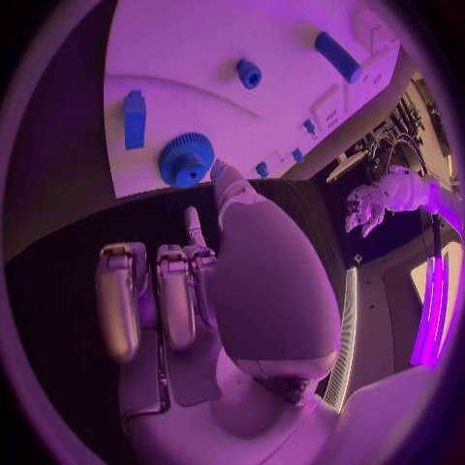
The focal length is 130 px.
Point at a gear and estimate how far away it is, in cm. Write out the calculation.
Position in the image: (186, 160)
Endpoints: (186, 134), (186, 187)
Size in pixels = 187 - 134 = 53 px
Real size ~ 4.5 cm
Distance from the camera = focal length * real size / size in pixels = 130 * 4.5 / 53 = 11.0 cm
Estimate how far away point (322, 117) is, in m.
0.150
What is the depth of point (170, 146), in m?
0.103
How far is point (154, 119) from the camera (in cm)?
7.5
